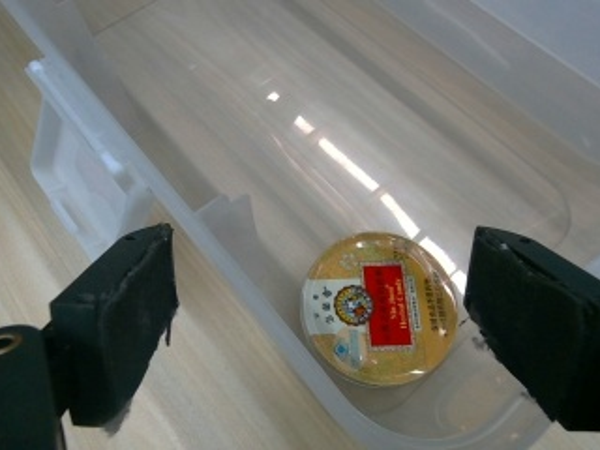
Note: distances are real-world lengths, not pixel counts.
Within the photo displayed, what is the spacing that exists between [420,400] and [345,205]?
4.15 inches

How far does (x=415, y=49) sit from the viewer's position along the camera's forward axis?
27.8cm

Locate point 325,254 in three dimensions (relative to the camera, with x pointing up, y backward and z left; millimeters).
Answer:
(-13, -190, -12)

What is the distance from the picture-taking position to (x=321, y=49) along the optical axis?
0.28 meters

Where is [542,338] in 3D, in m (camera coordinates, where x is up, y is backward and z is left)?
(-0.020, -0.074, -0.043)

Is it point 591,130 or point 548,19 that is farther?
point 548,19

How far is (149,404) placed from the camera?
188 mm

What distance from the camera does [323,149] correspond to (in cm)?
24.5

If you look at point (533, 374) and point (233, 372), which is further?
point (233, 372)

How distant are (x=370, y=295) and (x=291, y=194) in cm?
7.9

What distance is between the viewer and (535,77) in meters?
0.27

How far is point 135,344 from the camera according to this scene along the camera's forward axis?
0.07m

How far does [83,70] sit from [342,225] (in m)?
0.20

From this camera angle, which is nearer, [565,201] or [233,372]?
[233,372]

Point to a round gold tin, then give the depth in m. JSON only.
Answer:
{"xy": [379, 306], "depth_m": 0.181}

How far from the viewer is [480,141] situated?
0.25 meters

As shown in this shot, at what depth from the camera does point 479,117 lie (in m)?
0.26

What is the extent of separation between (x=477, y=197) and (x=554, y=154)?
59 millimetres
